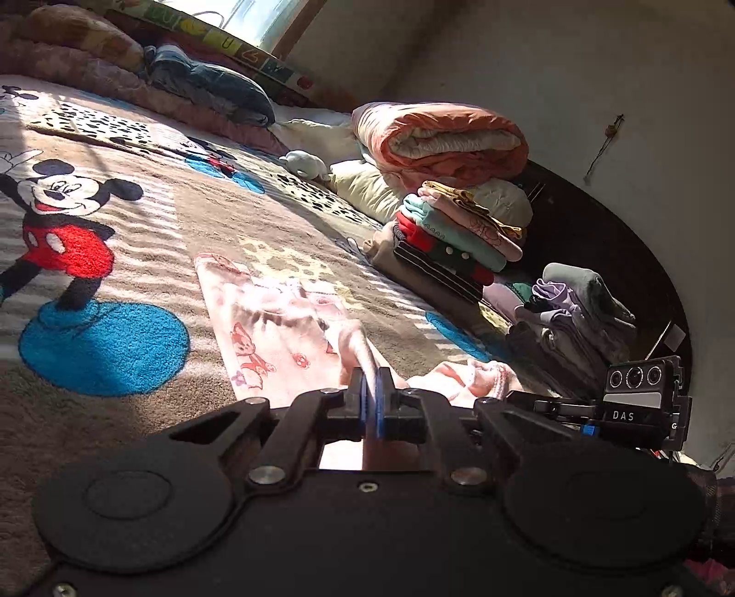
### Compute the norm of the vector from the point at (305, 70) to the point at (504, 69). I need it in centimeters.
104.9 cm.

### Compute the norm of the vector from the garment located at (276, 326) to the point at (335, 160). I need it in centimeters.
115.2 cm.

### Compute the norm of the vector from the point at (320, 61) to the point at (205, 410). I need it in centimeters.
189.4 cm.

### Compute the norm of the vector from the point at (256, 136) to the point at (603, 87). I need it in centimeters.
153.8 cm.

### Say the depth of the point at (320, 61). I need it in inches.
59.6 in.

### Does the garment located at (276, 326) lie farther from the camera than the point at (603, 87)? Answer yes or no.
No.

